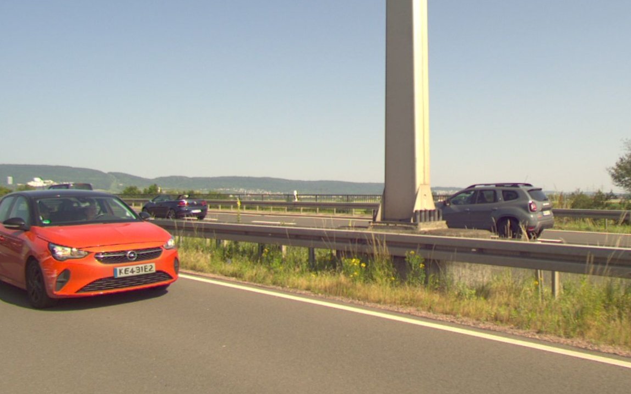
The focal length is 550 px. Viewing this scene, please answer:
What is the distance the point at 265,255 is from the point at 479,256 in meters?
4.75

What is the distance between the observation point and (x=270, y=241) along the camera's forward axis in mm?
9421

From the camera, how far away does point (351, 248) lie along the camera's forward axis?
8060 mm

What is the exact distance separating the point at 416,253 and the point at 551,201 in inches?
343

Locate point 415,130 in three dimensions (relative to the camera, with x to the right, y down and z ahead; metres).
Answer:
(1.45, -0.94, 7.79)

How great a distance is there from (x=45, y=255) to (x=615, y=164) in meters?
23.5

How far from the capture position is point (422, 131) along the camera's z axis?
308 inches

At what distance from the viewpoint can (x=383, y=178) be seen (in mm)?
8179

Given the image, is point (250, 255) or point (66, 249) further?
point (250, 255)

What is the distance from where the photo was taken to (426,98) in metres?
7.96

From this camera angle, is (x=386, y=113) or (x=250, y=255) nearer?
(x=386, y=113)

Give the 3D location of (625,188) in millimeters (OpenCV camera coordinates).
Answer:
(13917, -352, 23229)

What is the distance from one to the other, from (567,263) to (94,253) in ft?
22.6

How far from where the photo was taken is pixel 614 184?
77.5 feet

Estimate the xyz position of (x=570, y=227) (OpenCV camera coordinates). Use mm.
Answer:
(6608, 779, 13615)

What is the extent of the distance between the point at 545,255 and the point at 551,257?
87 millimetres

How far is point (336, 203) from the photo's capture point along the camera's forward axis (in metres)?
28.4

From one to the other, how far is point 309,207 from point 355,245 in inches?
870

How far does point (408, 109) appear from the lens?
25.6 feet

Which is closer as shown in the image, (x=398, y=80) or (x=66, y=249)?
(x=398, y=80)

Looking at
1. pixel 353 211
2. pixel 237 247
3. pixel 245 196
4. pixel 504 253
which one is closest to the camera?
pixel 504 253

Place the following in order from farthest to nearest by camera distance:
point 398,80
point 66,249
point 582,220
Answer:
point 582,220 > point 66,249 > point 398,80

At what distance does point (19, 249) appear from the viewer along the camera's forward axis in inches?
331
